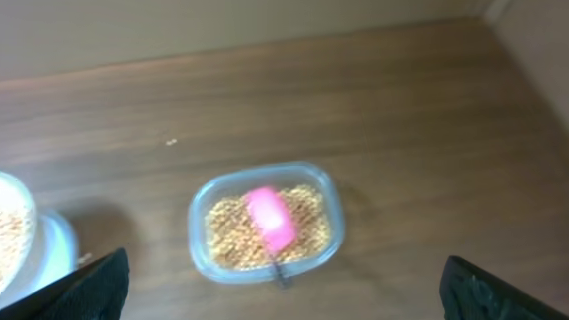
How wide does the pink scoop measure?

3.5 centimeters.

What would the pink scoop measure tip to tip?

6.9 centimeters.

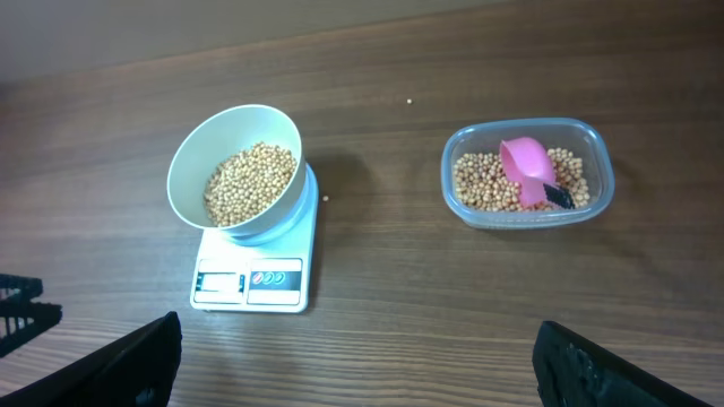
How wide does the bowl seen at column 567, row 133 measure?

16.1 centimeters.

